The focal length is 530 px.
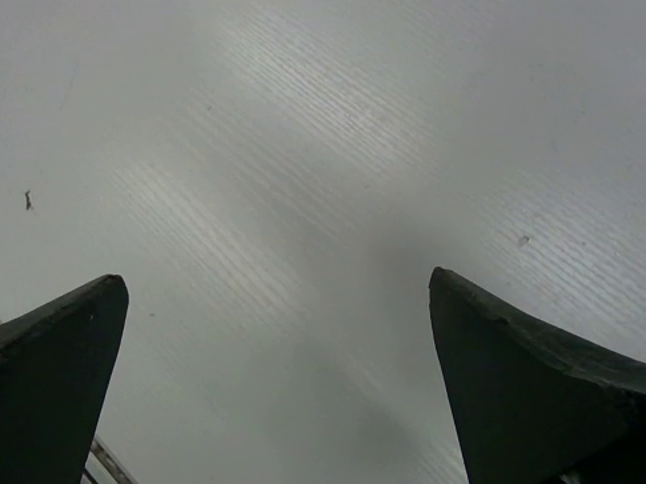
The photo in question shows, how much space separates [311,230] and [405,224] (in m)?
0.048

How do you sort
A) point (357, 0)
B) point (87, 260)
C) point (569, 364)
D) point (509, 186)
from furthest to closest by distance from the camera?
point (87, 260) > point (357, 0) > point (509, 186) > point (569, 364)

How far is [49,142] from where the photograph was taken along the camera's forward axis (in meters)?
0.318

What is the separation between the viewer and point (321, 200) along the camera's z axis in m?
0.273

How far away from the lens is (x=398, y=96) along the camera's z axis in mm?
263

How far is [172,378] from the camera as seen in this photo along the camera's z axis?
293mm

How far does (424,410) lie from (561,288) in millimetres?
85

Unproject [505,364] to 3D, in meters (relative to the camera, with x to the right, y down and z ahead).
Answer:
(0.033, 0.022, 0.099)

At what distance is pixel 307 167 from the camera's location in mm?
275

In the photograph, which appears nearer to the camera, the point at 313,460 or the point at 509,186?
the point at 509,186

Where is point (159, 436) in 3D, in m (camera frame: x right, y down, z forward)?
(-0.092, 0.109, 0.294)

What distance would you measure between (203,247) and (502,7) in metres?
0.195

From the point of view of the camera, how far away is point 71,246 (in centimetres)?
31.2

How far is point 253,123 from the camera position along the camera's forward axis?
0.283 meters

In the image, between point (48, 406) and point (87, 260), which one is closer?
point (48, 406)

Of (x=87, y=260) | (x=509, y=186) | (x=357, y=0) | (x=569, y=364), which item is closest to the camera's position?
(x=569, y=364)

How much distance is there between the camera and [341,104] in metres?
0.271

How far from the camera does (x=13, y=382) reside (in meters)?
0.089

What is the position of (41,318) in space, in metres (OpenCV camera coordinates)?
(-0.057, 0.015, 0.104)

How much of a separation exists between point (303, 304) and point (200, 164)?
97 mm

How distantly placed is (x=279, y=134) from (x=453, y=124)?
90 millimetres

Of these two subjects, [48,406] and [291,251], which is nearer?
[48,406]

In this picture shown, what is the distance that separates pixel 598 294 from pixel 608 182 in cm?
5.0
